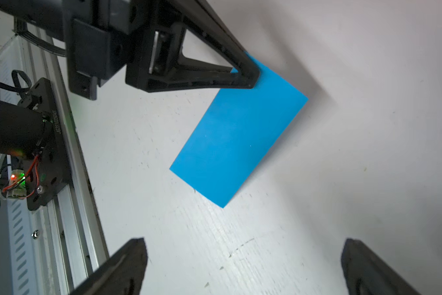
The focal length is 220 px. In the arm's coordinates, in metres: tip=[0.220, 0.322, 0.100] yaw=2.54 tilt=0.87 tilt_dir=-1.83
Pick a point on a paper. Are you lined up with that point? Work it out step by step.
Paper: pixel (236, 137)
Spot straight below the gripper: (282, 233)
Offset right in the image ~ -0.028 m
Offset up in the image ~ 0.068 m
Image right, in the arm's axes = (cos(yaw), sin(yaw)) = (cos(2.54), sin(2.54)) = (-0.824, 0.566)
Image up, in the arm's axes = (-sin(yaw), cos(yaw)) = (-0.566, -0.824)
Move = offset right * image right + offset up * image up = -0.028 * (-0.824, 0.566) + 0.068 * (-0.566, -0.824) = (-0.015, -0.072) m
New position = tip + move = (0.220, 0.322) + (-0.015, -0.072) = (0.205, 0.250) m
Length of the move = sqrt((-0.015)**2 + (-0.072)**2) = 0.074 m
Lined up (within 0.02 m)? 0.074 >= 0.02, so no
